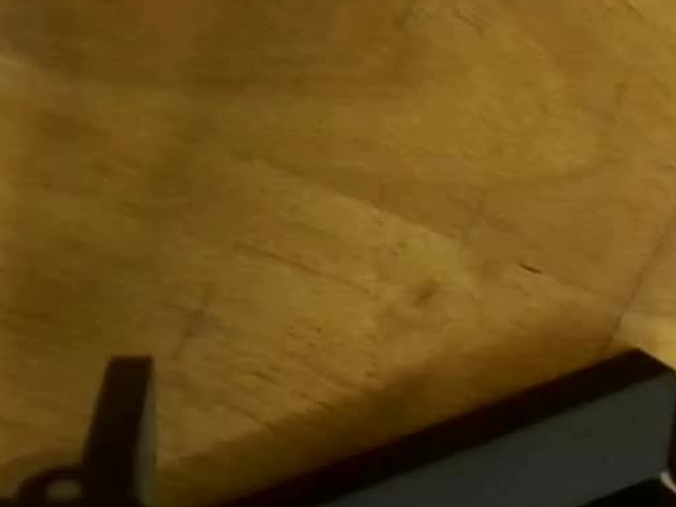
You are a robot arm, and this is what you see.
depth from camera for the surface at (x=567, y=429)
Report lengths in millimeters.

229

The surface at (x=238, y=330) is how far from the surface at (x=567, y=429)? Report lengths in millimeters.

79

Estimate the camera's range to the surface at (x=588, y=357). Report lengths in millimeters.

238

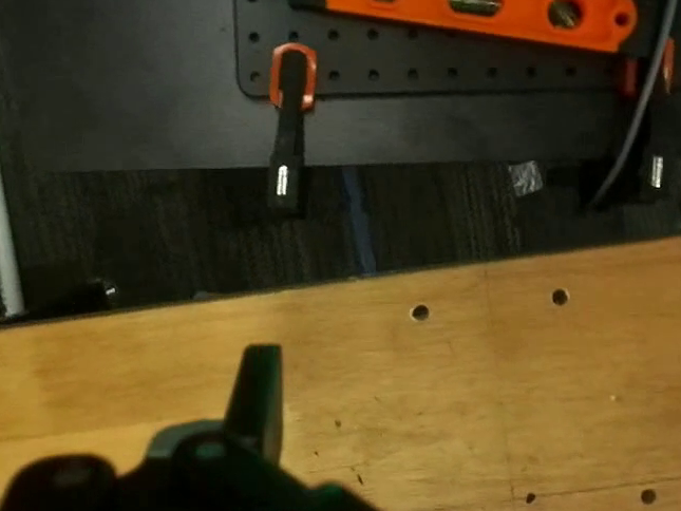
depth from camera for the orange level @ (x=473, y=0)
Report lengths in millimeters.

474

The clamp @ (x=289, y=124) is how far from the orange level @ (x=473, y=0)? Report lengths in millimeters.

135

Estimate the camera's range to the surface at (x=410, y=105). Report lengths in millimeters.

508

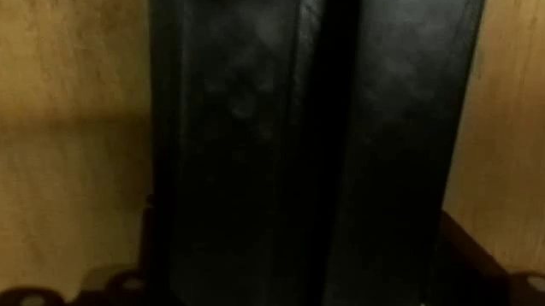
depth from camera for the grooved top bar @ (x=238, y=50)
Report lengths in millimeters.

132

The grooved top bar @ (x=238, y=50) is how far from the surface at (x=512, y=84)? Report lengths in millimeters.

102

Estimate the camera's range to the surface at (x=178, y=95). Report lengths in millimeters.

135

